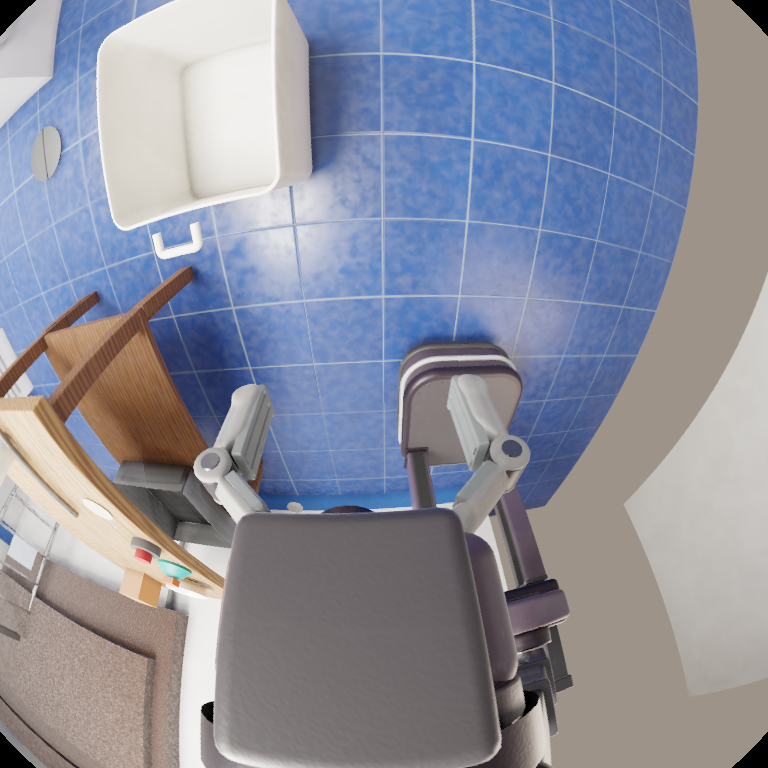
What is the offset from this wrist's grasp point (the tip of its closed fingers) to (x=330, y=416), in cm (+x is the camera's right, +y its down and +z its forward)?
(-25.7, 15.8, 141.8)

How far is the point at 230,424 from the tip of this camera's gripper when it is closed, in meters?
0.049

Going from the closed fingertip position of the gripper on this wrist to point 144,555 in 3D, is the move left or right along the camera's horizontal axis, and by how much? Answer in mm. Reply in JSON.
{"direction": "left", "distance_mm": 674}

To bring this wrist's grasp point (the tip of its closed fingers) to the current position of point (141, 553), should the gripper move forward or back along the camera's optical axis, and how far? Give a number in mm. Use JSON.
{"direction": "forward", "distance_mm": 487}

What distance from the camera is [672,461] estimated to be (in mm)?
2231

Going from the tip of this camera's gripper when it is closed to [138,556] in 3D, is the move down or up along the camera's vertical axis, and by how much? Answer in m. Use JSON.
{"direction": "down", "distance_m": 0.486}

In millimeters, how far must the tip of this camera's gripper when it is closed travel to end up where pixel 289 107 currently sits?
749

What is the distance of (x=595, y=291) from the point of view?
1156 mm

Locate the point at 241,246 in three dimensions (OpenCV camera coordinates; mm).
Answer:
(-513, -495, 970)

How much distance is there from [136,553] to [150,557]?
0.147ft

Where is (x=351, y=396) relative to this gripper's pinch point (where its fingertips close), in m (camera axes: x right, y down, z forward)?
(-0.143, 0.055, 1.341)

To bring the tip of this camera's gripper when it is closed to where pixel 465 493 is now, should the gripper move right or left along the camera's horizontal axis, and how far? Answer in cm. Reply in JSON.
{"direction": "right", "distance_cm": 3.1}

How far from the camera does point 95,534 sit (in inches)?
26.61

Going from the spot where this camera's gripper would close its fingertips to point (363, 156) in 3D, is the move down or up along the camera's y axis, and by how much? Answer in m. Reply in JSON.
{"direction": "up", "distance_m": 0.732}

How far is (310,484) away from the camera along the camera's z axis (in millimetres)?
1930

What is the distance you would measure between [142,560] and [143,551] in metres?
0.033

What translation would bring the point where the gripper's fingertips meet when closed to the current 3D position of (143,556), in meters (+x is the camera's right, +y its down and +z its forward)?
(-0.675, 0.487, 0.486)

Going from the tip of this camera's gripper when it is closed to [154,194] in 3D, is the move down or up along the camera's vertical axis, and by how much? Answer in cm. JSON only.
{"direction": "up", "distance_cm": 54.6}

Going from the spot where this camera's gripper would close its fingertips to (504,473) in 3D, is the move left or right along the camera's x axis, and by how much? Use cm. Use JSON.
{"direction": "right", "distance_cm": 4.4}

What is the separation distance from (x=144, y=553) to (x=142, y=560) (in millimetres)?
30
